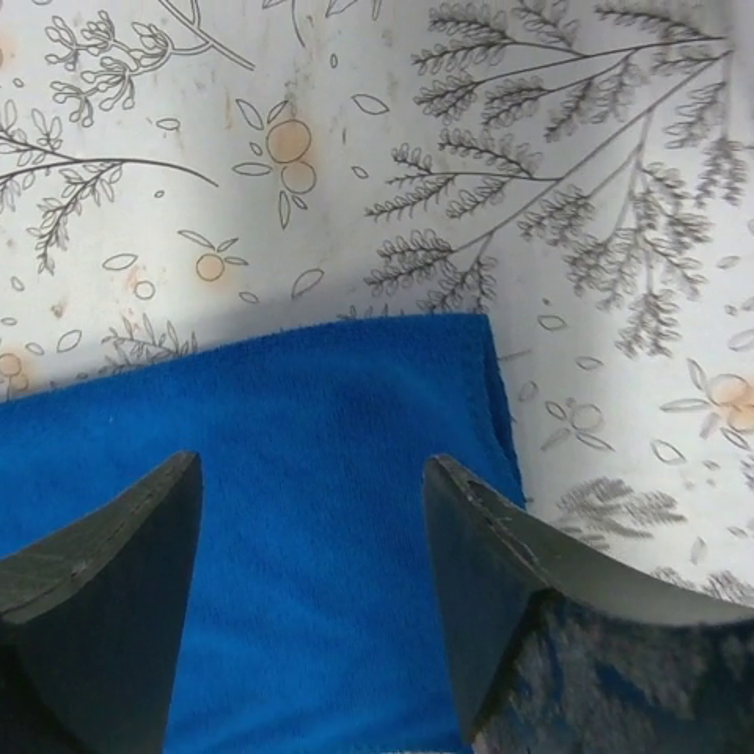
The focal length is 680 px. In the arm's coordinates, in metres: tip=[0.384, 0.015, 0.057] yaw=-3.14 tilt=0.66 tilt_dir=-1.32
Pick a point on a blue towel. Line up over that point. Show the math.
Blue towel: at (314, 409)
Where the gripper would land: (346, 399)
Error right in the picture ≈ -0.009 m
Error up in the picture ≈ -0.004 m
Picture right, in the arm's axes = (cos(yaw), sin(yaw)) = (cos(-3.14), sin(-3.14)) = (-1.000, -0.002)
Picture up, in the arm's axes = (-sin(yaw), cos(yaw)) = (0.002, -1.000)
Move = error right * picture right + error up * picture up = -0.009 * (-1.000, -0.002) + (-0.004) * (0.002, -1.000) = (0.009, 0.004) m
Target = tip + move = (0.384, 0.015) + (0.009, 0.004) = (0.393, 0.019) m
Distance to move = sqrt(0.009^2 + 0.004^2) = 0.010 m
Lined up already (within 0.02 m)? 0.010 < 0.02, so yes
